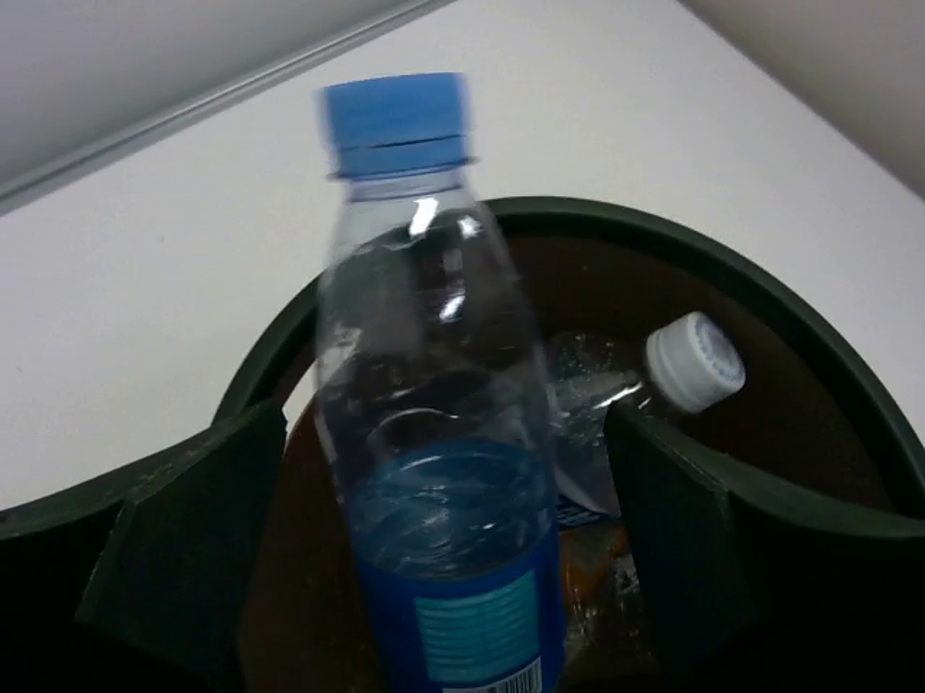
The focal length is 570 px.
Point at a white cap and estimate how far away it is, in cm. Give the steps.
Location: (695, 367)
Endpoints: (672, 324), (715, 404)
Size in the image = √((715 - 672)² + (404 - 324)²) = 91 px
Physical size ≈ 2.9 cm
Distance = focal length × physical size / size in the image = 570 × 2.9 / 91 = 18.2 cm
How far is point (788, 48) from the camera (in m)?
0.573
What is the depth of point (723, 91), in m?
0.545
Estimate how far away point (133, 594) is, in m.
0.083
